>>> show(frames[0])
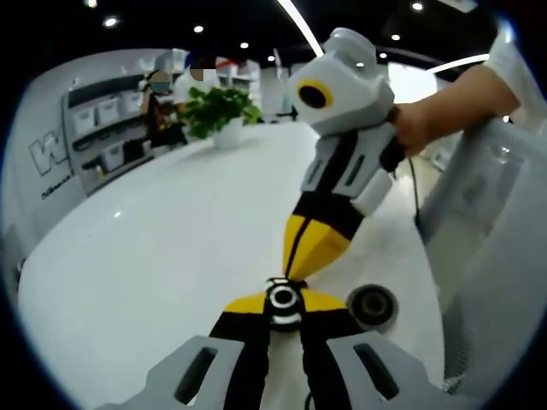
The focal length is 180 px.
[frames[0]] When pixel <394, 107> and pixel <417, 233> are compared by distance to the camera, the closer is pixel <394, 107>.
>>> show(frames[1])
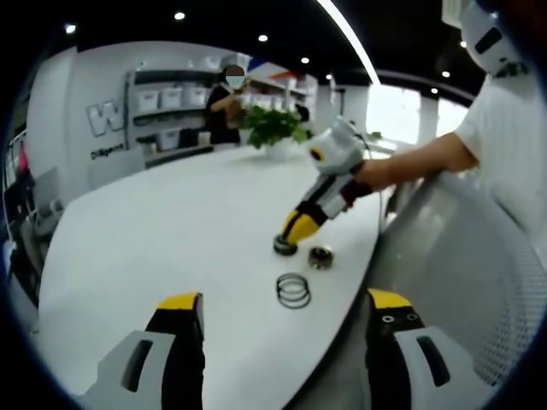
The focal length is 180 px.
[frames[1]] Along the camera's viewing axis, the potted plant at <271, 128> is 83.9 centimetres out.
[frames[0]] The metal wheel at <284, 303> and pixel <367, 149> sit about 12.5 centimetres from each other.
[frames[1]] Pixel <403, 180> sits 26.3 centimetres from the camera.
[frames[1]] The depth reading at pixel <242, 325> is 18.3 centimetres.
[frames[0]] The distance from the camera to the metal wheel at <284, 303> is 11.9 centimetres.
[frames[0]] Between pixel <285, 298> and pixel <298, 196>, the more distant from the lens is pixel <298, 196>.
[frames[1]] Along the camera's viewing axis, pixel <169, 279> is 23.1 centimetres out.
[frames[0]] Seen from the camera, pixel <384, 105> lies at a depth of 9.8 centimetres.
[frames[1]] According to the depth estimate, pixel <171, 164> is 96.3 centimetres from the camera.
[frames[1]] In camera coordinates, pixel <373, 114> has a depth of 397.1 centimetres.
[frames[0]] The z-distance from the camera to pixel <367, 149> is 11.1 centimetres.
